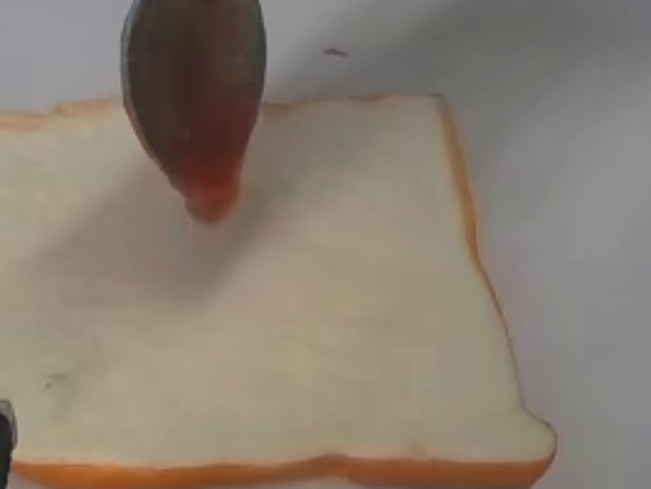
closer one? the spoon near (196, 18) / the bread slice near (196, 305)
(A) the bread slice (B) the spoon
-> B
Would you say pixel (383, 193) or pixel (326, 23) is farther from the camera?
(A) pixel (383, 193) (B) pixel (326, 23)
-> B
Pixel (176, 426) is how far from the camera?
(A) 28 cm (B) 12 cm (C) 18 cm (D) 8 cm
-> C
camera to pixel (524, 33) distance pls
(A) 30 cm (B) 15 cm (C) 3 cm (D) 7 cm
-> A
